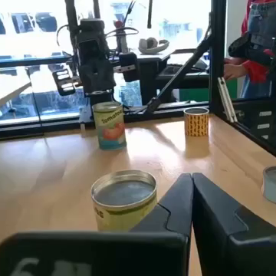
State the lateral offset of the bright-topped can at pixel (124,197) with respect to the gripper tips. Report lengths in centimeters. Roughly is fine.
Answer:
left: 5
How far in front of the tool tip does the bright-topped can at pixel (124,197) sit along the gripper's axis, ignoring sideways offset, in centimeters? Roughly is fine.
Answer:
11
